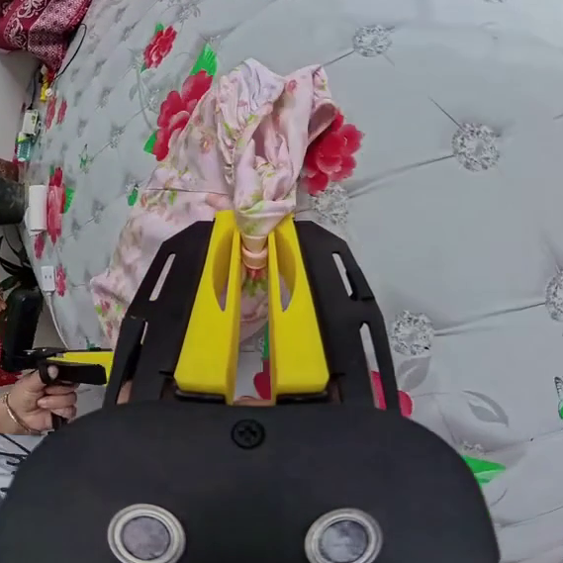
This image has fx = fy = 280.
viewer distance to point <171, 356> ... 6.8 centimeters
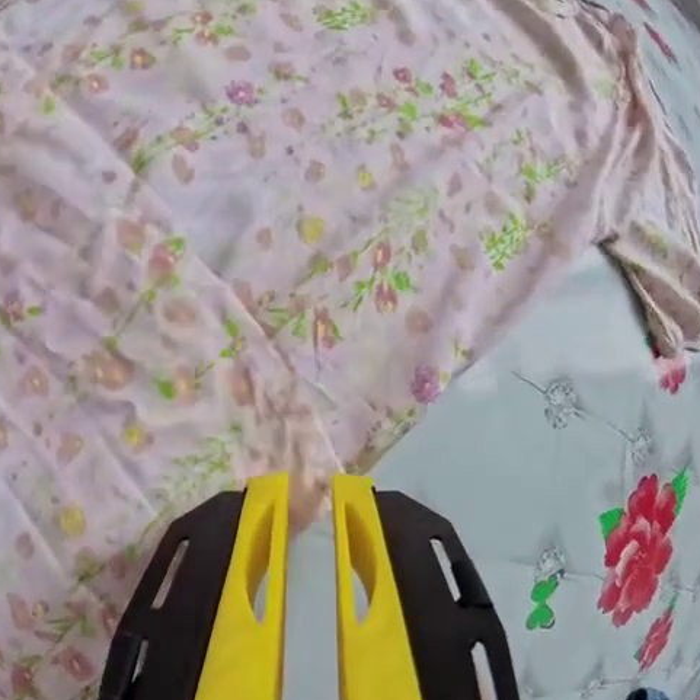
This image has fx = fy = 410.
viewer distance to point <165, 173> ... 17.4 centimeters
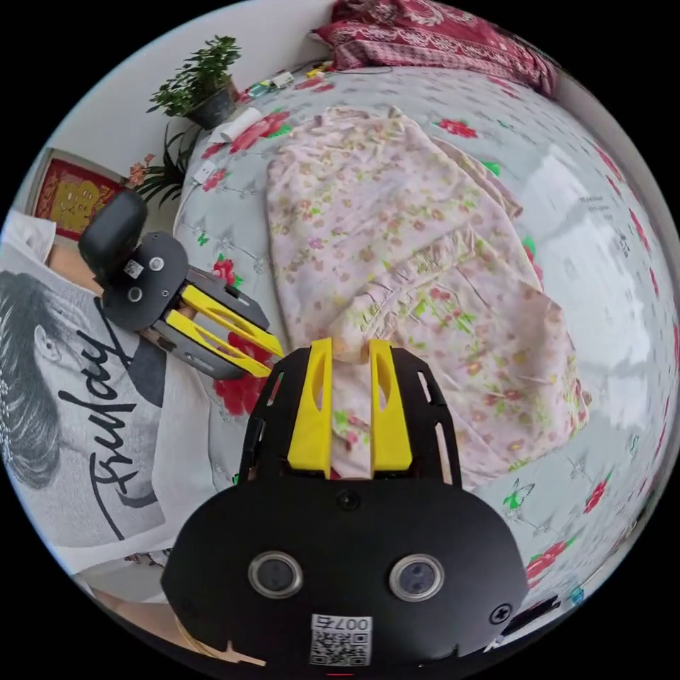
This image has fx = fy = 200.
viewer distance to point <367, 503> ... 4.3 centimeters
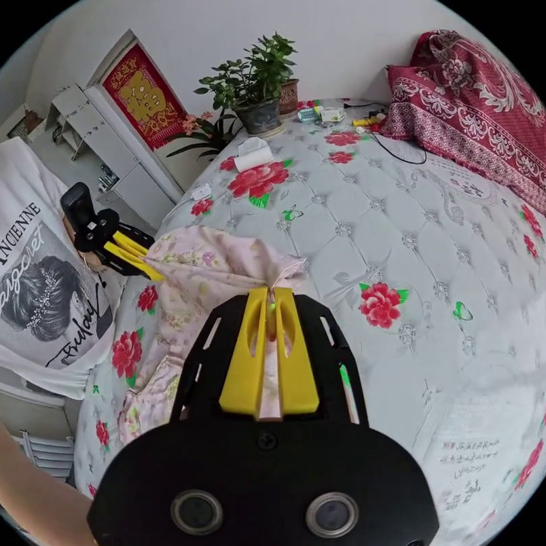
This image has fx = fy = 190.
viewer distance to point <128, 388> ... 30.7 centimeters
